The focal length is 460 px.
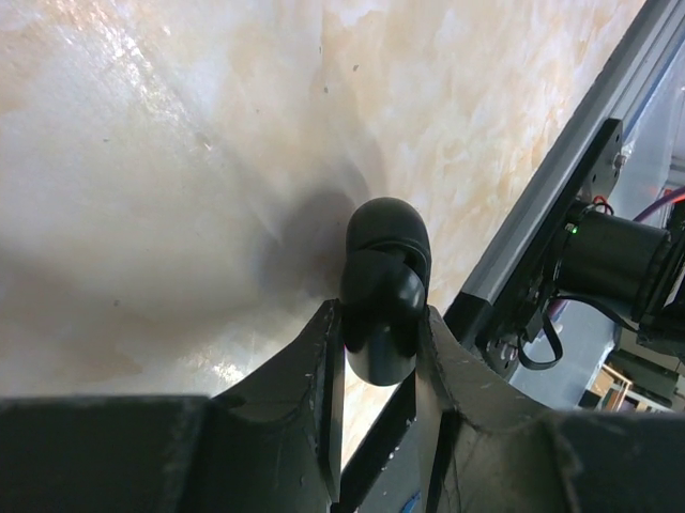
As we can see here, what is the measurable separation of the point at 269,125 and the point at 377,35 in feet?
0.15

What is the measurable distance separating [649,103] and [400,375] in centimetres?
37.9

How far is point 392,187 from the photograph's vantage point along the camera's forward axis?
16.7cm

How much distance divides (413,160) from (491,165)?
2.57 inches

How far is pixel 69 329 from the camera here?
0.338 feet

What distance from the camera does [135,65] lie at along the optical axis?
94mm

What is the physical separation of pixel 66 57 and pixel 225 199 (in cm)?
4.4

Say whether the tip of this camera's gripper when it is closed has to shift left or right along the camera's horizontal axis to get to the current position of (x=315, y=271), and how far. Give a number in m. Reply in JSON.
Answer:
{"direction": "left", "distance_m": 0.021}

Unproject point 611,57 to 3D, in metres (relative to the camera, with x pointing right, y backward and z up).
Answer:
(0.190, -0.309, 0.141)

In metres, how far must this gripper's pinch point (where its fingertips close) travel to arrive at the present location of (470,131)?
0.10

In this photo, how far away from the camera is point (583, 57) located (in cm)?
25.5

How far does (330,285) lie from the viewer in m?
0.16

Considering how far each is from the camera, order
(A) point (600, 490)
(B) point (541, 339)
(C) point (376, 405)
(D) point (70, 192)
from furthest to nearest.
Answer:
(B) point (541, 339), (C) point (376, 405), (D) point (70, 192), (A) point (600, 490)

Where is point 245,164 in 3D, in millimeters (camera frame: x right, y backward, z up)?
(-24, -120, 24)

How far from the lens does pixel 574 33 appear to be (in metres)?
0.23

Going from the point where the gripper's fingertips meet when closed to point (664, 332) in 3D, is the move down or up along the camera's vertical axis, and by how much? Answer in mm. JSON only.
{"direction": "down", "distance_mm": 24}

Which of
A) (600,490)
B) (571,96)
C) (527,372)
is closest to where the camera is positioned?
(600,490)

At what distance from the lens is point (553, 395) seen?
0.51 metres

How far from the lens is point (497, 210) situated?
239mm

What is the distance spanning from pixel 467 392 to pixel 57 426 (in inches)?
2.51

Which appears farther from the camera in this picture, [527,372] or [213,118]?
[527,372]

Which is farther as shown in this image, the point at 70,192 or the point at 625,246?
the point at 625,246

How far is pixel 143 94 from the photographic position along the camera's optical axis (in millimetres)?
97

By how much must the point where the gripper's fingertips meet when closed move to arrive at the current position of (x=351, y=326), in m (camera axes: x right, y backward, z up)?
(-0.009, 0.022, 0.000)

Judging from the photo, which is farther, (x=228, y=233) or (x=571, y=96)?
(x=571, y=96)

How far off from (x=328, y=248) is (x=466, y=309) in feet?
0.47

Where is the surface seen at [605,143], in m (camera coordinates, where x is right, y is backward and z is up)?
(0.185, -0.311, 0.080)
